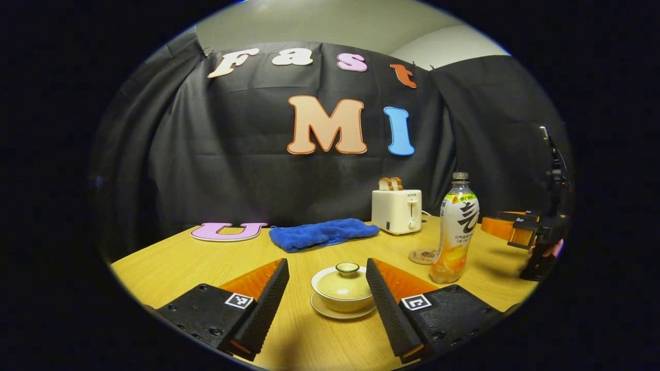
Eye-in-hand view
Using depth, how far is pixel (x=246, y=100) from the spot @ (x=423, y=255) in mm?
~993 millimetres
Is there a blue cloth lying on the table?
Yes, there is
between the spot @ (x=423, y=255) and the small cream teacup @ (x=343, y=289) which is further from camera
The spot @ (x=423, y=255)
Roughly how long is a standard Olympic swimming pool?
A standard Olympic swimming pool is 50 metres long.
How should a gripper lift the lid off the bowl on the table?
Gently, by its top knob
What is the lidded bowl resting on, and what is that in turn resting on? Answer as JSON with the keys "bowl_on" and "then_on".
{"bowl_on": "saucer", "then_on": "wooden table"}
